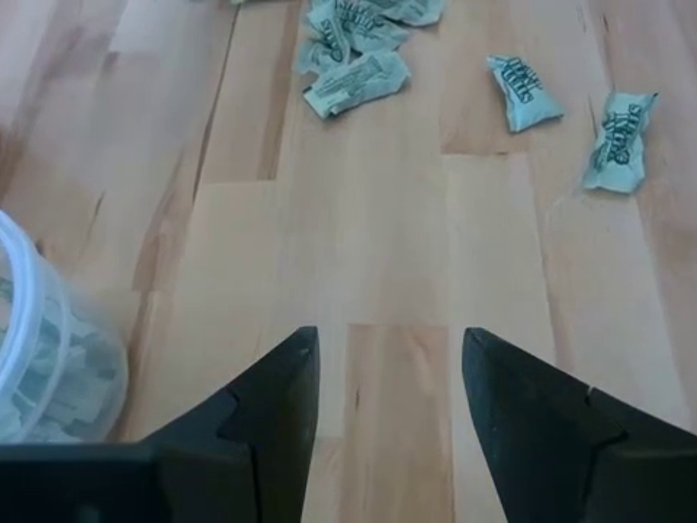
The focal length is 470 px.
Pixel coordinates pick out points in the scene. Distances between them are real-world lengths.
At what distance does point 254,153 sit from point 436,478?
0.610 feet

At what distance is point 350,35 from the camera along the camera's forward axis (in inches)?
11.11

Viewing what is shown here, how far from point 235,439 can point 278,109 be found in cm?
24.3

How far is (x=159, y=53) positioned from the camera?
1.013 ft

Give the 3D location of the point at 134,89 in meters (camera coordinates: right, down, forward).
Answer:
(-0.135, -0.109, 0.297)

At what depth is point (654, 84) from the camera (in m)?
0.247

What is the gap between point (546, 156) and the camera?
0.236 meters

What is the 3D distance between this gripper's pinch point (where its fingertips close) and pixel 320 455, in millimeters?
100

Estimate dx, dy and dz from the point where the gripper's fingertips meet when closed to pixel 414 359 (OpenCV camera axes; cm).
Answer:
(1.8, 2.2, 9.1)

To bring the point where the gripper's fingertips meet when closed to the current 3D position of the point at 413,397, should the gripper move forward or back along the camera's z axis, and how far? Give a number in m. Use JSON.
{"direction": "forward", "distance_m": 0.084}

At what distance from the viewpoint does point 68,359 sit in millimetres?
160

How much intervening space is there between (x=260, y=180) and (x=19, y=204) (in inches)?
5.58

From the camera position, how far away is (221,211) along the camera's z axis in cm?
24.7

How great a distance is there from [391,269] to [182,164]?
0.135 meters

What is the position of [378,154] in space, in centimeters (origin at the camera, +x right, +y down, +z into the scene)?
(1.6, -5.6, 25.0)

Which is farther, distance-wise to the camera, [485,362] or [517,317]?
[517,317]

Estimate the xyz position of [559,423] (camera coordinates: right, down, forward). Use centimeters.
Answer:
(3.0, 2.3, 6.6)

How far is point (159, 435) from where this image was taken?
6.1 cm

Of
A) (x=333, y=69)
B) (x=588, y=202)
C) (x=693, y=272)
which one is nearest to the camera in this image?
(x=693, y=272)

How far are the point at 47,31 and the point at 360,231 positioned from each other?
287 millimetres

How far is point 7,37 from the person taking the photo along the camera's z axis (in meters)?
0.337

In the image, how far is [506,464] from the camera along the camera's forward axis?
0.273 ft

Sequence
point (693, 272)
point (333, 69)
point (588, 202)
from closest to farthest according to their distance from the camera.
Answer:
point (693, 272), point (588, 202), point (333, 69)

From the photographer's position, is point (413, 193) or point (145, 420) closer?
point (145, 420)

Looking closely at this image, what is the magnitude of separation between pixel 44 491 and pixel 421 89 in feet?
0.871

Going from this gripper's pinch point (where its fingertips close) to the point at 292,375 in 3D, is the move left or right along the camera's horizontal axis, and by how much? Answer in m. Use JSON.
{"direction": "left", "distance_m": 0.020}

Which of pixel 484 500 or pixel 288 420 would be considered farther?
pixel 484 500
